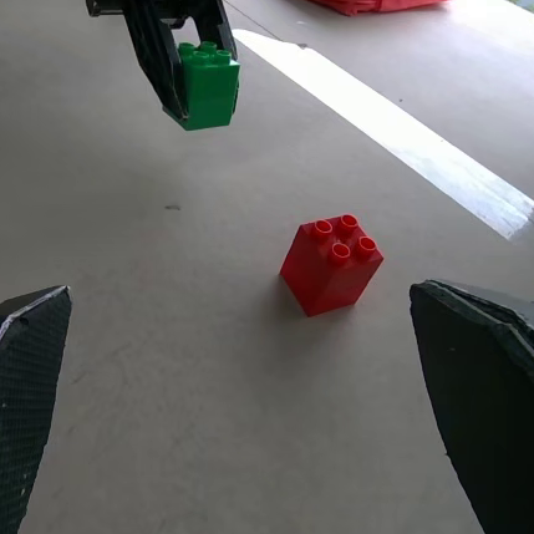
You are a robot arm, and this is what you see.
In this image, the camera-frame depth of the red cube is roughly 22.0 cm.
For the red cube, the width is 4.6 cm.
